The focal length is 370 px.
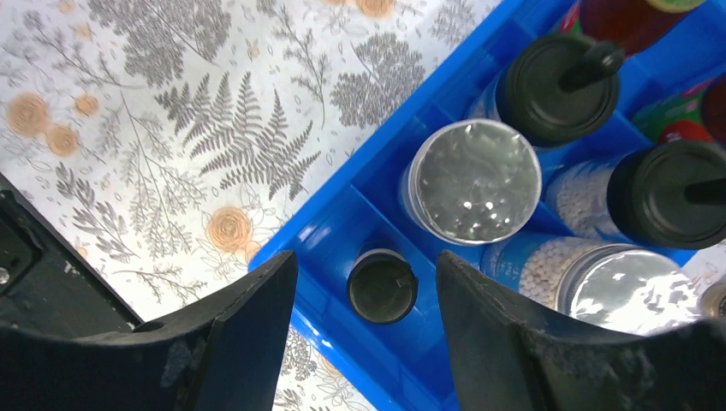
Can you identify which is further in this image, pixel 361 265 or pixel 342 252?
pixel 342 252

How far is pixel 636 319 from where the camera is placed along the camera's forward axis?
0.160m

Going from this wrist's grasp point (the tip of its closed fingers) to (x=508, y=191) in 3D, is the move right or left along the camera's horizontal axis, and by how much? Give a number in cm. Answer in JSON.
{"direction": "right", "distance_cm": 6.4}

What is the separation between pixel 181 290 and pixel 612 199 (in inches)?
13.35

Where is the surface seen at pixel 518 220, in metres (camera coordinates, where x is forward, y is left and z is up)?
(0.165, -0.068, -0.005)

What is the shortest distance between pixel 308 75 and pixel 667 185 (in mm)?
270

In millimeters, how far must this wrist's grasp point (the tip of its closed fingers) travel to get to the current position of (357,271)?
65

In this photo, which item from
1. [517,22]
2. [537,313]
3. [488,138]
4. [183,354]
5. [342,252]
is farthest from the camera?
[342,252]

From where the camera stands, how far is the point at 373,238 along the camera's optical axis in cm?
31.6

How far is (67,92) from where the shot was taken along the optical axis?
0.334 metres

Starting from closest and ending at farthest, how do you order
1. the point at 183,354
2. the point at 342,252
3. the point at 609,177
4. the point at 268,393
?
the point at 183,354
the point at 268,393
the point at 609,177
the point at 342,252

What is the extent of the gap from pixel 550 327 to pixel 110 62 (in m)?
0.406

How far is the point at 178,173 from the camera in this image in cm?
32.9

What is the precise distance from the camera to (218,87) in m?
0.329

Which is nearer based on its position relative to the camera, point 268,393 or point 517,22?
point 268,393

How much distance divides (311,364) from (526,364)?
29.1cm

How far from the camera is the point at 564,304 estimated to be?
0.169m

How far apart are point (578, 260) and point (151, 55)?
0.372 meters

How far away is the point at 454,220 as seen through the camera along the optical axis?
16.6 centimetres

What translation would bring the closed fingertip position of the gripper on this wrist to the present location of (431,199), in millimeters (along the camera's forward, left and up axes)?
(17, -30, 23)

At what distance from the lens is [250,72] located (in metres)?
0.328

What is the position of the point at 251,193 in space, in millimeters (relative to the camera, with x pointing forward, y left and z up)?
(327, 102, 14)

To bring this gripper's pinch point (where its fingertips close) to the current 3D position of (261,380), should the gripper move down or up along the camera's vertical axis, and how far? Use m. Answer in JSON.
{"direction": "down", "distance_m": 0.029}

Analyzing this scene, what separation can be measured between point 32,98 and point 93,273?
0.170m

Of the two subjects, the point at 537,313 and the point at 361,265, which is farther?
the point at 361,265

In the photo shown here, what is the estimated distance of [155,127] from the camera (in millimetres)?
331

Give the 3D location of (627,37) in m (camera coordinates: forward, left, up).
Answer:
(0.212, -0.151, 0.100)
